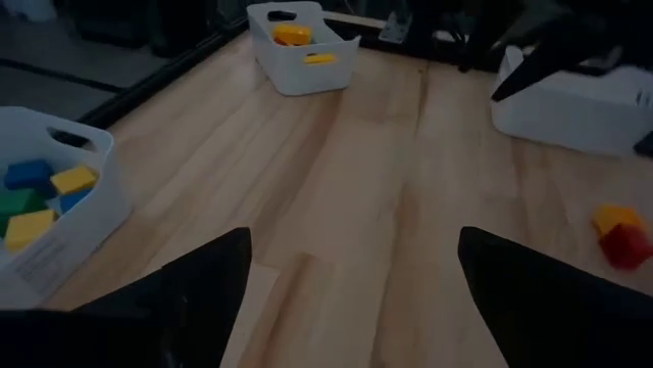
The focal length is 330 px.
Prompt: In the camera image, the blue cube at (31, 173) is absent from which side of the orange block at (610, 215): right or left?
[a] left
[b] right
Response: b

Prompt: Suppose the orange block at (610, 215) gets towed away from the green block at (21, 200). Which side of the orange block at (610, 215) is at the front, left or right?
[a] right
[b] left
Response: a

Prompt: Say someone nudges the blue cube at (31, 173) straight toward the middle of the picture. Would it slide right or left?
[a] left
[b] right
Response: b

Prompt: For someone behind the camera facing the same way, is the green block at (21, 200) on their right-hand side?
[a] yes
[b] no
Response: b

